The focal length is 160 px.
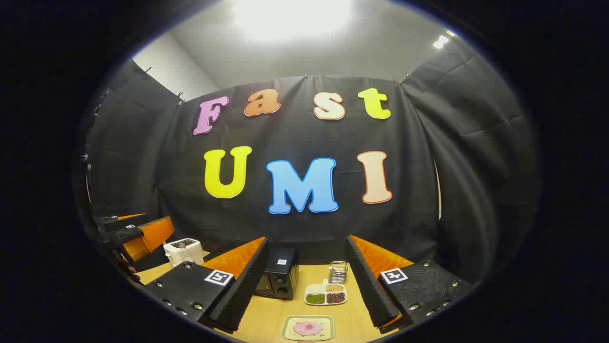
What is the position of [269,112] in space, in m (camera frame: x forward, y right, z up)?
(0.836, -0.223, 0.424)

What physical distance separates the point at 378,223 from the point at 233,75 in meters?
2.844

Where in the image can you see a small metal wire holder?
(338, 271)

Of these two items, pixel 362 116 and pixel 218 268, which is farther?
pixel 362 116

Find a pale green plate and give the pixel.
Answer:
[290, 333]

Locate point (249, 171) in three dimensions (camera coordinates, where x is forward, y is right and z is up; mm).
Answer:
(770, -302, 20)

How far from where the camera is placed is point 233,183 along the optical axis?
754 mm

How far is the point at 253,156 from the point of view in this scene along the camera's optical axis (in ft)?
2.576

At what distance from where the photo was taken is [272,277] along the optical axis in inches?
14.76

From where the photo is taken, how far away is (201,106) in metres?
0.764

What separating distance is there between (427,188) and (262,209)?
936 mm

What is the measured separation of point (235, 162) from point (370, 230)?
2.727 ft

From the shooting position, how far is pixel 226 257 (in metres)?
0.095

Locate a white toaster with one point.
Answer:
(183,250)

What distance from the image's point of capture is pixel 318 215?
723 mm

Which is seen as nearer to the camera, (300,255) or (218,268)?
(218,268)

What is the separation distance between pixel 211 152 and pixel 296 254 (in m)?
0.759

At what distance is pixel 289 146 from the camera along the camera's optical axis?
790 millimetres

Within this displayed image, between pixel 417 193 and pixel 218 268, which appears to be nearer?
pixel 218 268

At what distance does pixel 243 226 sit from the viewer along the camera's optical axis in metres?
0.718

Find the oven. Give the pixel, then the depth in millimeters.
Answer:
(278, 278), 373 millimeters
